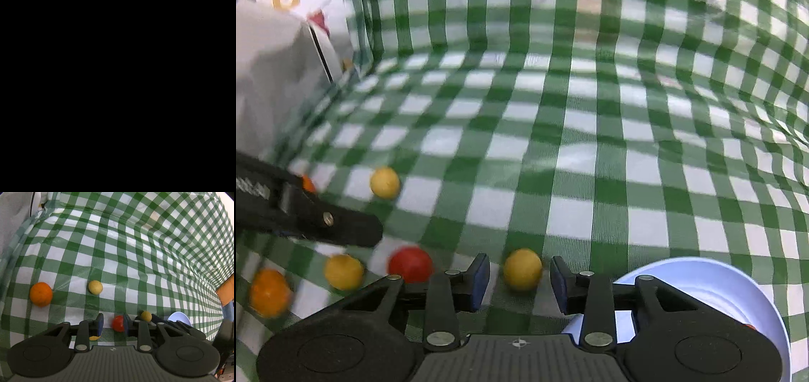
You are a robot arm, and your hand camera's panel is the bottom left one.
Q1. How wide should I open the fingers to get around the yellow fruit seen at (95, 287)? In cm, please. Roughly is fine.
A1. about 3 cm

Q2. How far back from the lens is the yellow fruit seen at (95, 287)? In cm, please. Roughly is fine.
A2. about 19 cm

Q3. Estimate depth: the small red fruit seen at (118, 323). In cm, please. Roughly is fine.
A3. about 18 cm

